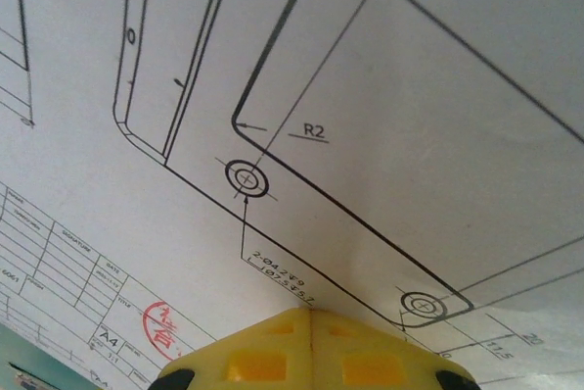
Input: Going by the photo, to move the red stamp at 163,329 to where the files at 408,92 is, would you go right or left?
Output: right
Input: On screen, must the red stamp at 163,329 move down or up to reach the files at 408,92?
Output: up
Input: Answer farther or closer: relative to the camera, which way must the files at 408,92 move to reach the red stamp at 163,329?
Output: farther
